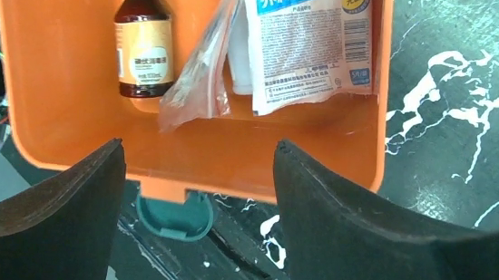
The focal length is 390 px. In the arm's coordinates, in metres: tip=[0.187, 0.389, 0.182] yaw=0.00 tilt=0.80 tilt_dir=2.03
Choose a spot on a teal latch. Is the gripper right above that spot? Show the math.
Teal latch: pixel (174, 215)
Going straight down, the gripper lands at: (265, 100)
Error right in the image ≈ -0.043 m
Error up in the image ≈ -0.065 m
Image right, in the arm's axes = (cos(yaw), sin(yaw)) = (cos(0.00), sin(0.00)) = (1.000, 0.000)
Image up, in the arm's axes = (-sin(yaw), cos(yaw)) = (0.000, 1.000)
Move = error right × image right + error up × image up = -0.043 × (1.000, 0.000) + (-0.065) × (0.000, 1.000) = (-0.043, -0.065) m
Goal = tip + move = (0.187, 0.389) + (-0.043, -0.065) = (0.144, 0.324) m
Distance to move = √((-0.043)² + (-0.065)²) = 0.078 m
Lined up (within 0.02 m)? 0.078 ≥ 0.02, so no
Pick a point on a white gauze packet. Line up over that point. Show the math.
White gauze packet: pixel (308, 19)
Going straight down, the gripper lands at: (265, 100)
Error right in the image ≈ 0.019 m
Error up in the image ≈ 0.048 m
Image right, in the arm's axes = (cos(yaw), sin(yaw)) = (cos(0.00), sin(0.00)) = (1.000, 0.000)
Image up, in the arm's axes = (-sin(yaw), cos(yaw)) = (0.000, 1.000)
Move = error right × image right + error up × image up = 0.019 × (1.000, 0.000) + 0.048 × (0.000, 1.000) = (0.019, 0.048) m
Goal = tip + move = (0.187, 0.389) + (0.019, 0.048) = (0.206, 0.437) m
Distance to move = √(0.019² + 0.048²) = 0.052 m
Lined up before moving (within 0.02 m)? 0.052 ≥ 0.02, so no
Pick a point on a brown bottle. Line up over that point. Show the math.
Brown bottle: pixel (144, 47)
Going straight down, the gripper lands at: (265, 100)
Error right in the image ≈ -0.099 m
Error up in the image ≈ 0.029 m
Image right, in the arm's axes = (cos(yaw), sin(yaw)) = (cos(0.00), sin(0.00)) = (1.000, 0.000)
Image up, in the arm's axes = (-sin(yaw), cos(yaw)) = (0.000, 1.000)
Move = error right × image right + error up × image up = -0.099 × (1.000, 0.000) + 0.029 × (0.000, 1.000) = (-0.099, 0.029) m
Goal = tip + move = (0.187, 0.389) + (-0.099, 0.029) = (0.088, 0.418) m
Distance to move = √((-0.099)² + 0.029²) = 0.103 m
Lined up before moving (within 0.02 m)? 0.103 ≥ 0.02, so no
